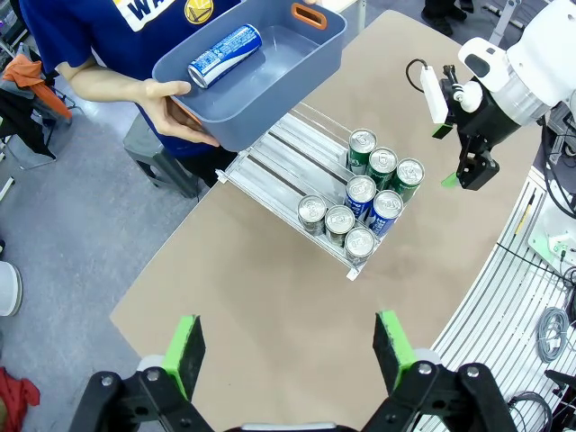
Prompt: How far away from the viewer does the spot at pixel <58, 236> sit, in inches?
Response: From where the picture was taken, the spot at pixel <58, 236> is about 68.9 in away.

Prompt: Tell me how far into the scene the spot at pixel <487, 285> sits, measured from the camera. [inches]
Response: The spot at pixel <487, 285> sits 28.3 in from the camera.

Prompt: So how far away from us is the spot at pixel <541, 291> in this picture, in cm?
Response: Along the camera's viewing axis, the spot at pixel <541, 291> is 69.3 cm out.

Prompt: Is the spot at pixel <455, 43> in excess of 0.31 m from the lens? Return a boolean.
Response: true

